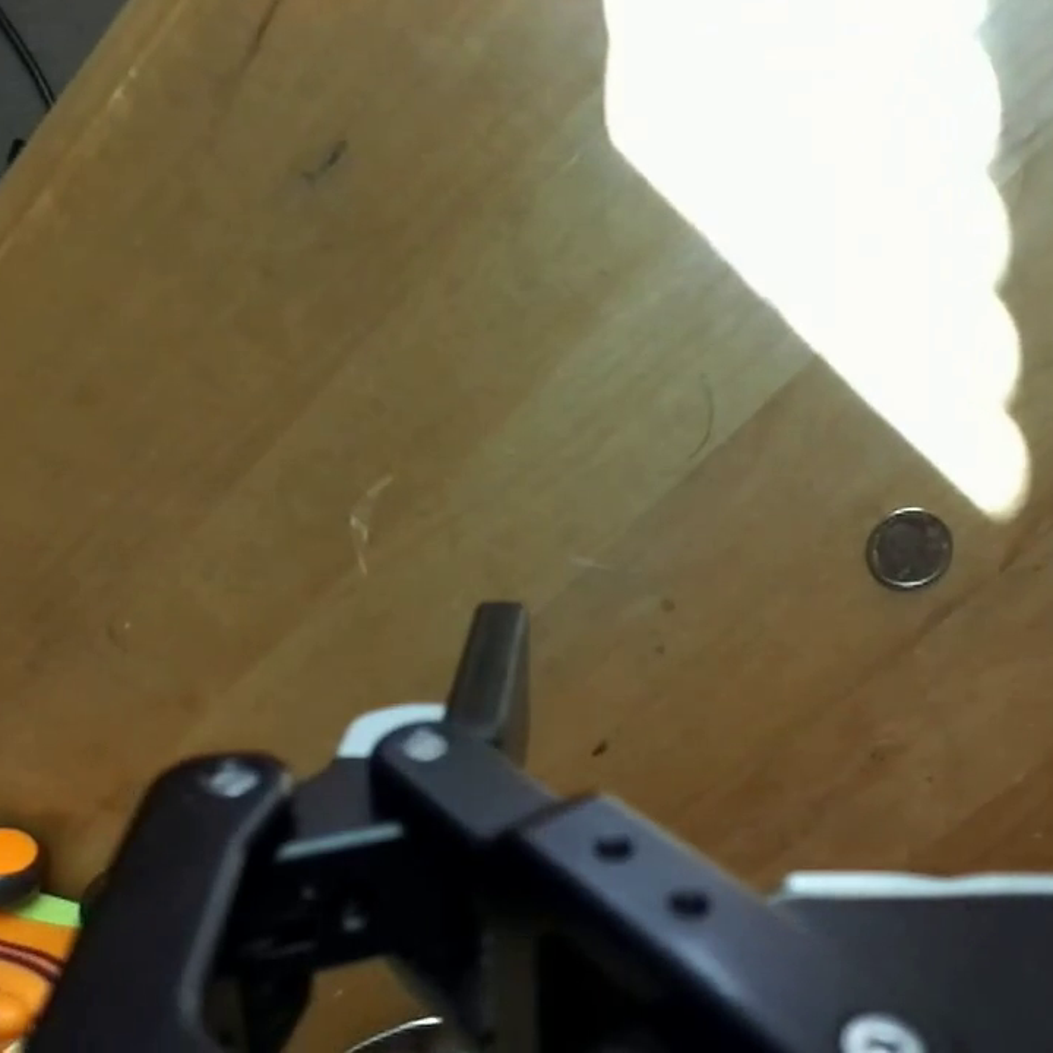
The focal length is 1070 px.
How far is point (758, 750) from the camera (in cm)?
33.5
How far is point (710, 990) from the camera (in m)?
0.073
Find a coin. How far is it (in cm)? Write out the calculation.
Location: (907, 550)
Endpoints: (865, 549), (952, 549)
Apparent size = 952 - 865 = 87 px
Real size ≈ 2.5 cm
Depth = focal length × real size / apparent size = 1070 × 2.5 / 87 = 30.7 cm
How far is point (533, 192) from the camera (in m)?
0.279
